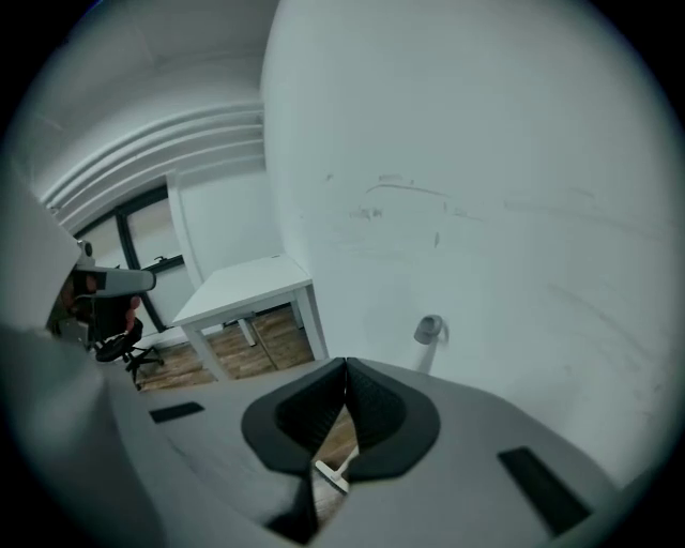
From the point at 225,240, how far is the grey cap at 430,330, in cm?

192.7 cm

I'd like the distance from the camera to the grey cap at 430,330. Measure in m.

Depth: 0.168 m.

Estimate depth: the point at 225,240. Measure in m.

Roughly 1.453 m from the viewpoint.

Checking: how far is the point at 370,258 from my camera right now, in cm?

That's 25.2 cm.

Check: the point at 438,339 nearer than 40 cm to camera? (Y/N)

Y

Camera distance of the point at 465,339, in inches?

Close to 5.5 in.

